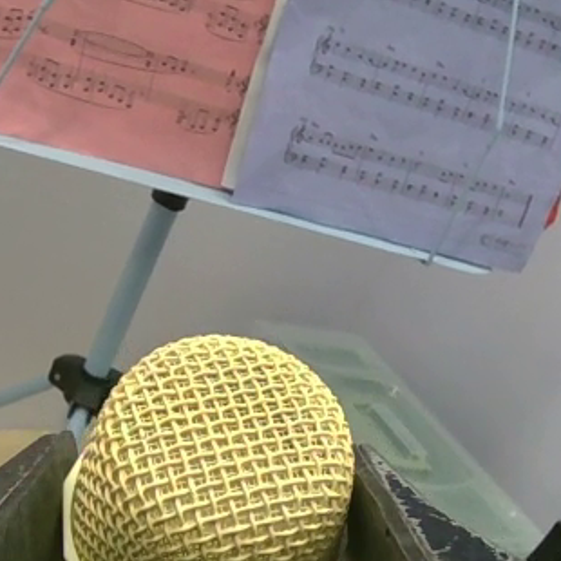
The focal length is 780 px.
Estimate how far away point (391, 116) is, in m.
0.47
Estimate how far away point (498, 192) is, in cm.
49.6
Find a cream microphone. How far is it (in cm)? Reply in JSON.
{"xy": [210, 475], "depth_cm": 11.1}
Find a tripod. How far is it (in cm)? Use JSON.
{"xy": [84, 377], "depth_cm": 57.5}
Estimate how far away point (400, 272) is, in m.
1.05
